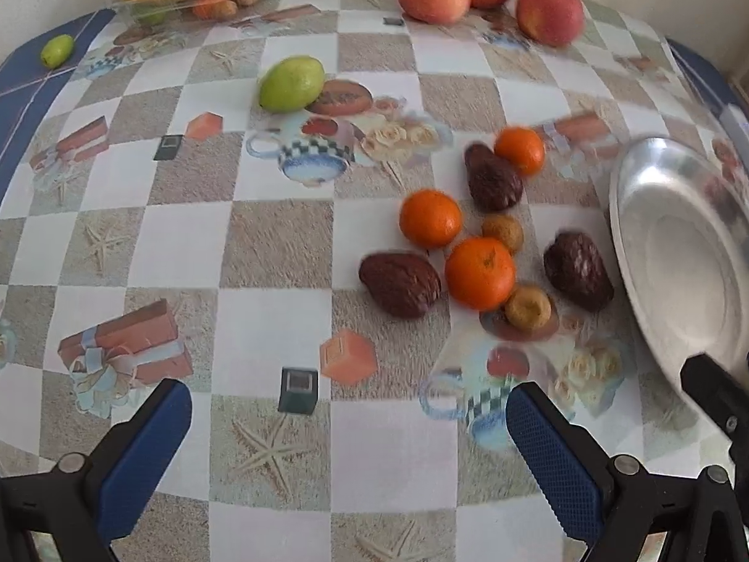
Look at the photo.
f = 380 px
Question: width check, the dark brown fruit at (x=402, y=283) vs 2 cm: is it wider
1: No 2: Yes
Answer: 2

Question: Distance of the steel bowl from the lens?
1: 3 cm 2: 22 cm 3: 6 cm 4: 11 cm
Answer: 2

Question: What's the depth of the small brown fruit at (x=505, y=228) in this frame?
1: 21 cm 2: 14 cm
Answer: 1

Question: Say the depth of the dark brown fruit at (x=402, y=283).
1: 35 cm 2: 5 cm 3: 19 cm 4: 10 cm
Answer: 3

